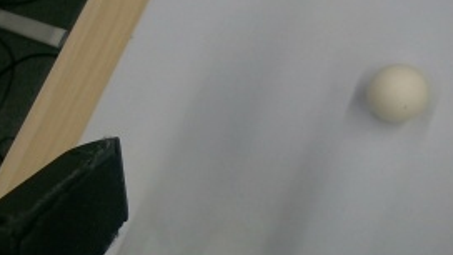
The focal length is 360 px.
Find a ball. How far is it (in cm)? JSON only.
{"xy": [397, 94], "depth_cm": 22.9}
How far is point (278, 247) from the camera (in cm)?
25.9
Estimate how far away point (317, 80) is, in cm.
28.4
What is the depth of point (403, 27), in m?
0.278
